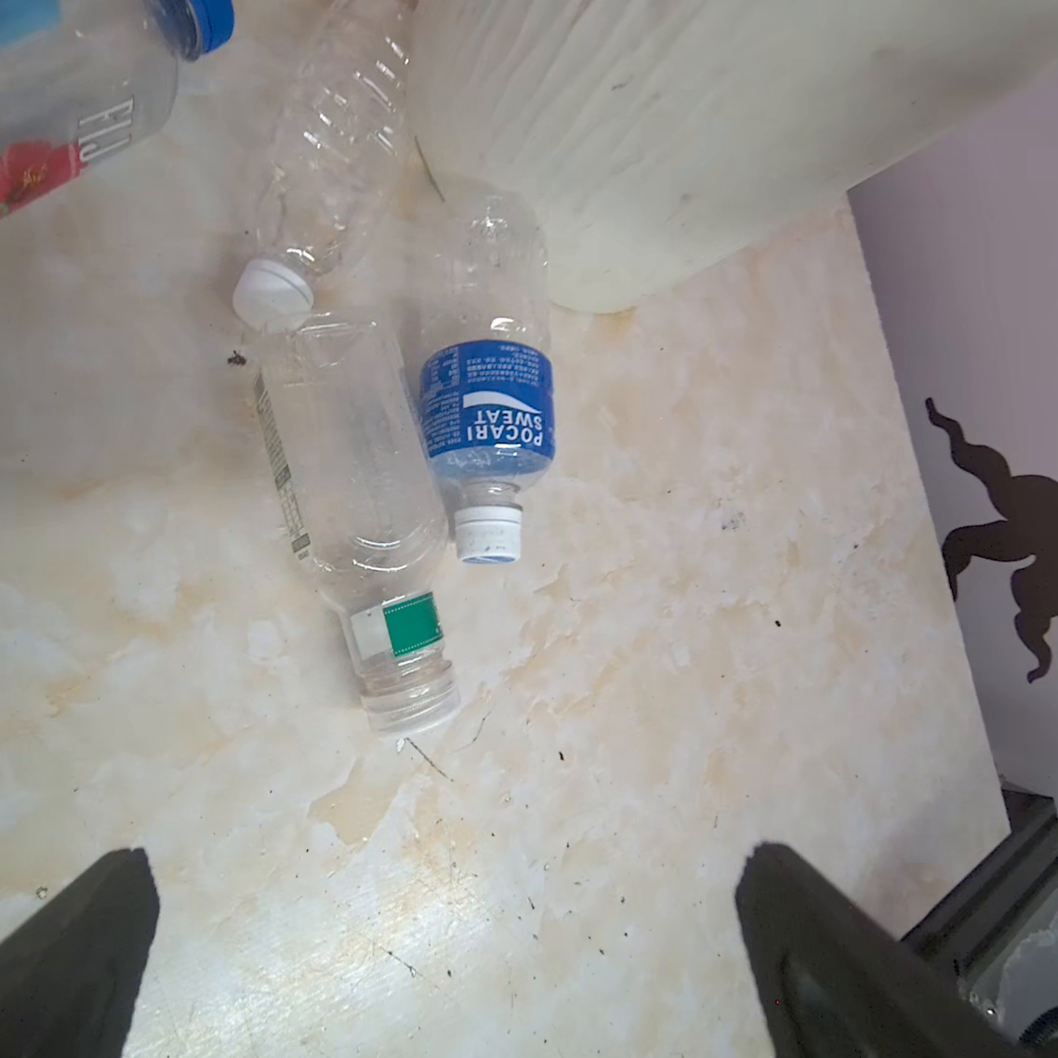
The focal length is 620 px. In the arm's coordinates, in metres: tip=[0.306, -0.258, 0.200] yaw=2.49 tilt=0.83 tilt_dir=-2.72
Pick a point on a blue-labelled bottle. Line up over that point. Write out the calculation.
Blue-labelled bottle: pixel (509, 455)
Where the gripper would land: (228, 765)
Gap right in the picture ~ 0.100 m
Gap up in the picture ~ 0.123 m
Picture right, in the arm's axes = (cos(yaw), sin(yaw)) = (cos(2.49), sin(2.49)) = (-0.795, 0.606)
Picture up, in the arm's axes = (-sin(yaw), cos(yaw)) = (-0.606, -0.795)
Move = gap right * picture right + gap up * picture up = 0.100 * (-0.795, 0.606) + 0.123 * (-0.606, -0.795) = (-0.154, -0.037) m
New position = tip + move = (0.306, -0.258) + (-0.154, -0.037) = (0.152, -0.295) m
Length of the move = sqrt((-0.154)**2 + (-0.037)**2) = 0.158 m
Lined up before the move (within 0.02 m)? 0.158 >= 0.02, so no
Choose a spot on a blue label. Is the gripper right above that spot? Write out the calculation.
Blue label: pixel (484, 381)
Where the gripper would land: (228, 765)
Gap right in the picture ~ 0.087 m
Gap up in the picture ~ 0.152 m
Picture right, in the arm's axes = (cos(yaw), sin(yaw)) = (cos(2.49), sin(2.49)) = (-0.795, 0.606)
Picture up, in the arm's axes = (-sin(yaw), cos(yaw)) = (-0.606, -0.795)
Move = gap right * picture right + gap up * picture up = 0.087 * (-0.795, 0.606) + 0.152 * (-0.606, -0.795) = (-0.161, -0.068) m
New position = tip + move = (0.306, -0.258) + (-0.161, -0.068) = (0.145, -0.326) m
Length of the move = sqrt((-0.161)**2 + (-0.068)**2) = 0.175 m
Lined up (within 0.02 m)? 0.175 >= 0.02, so no
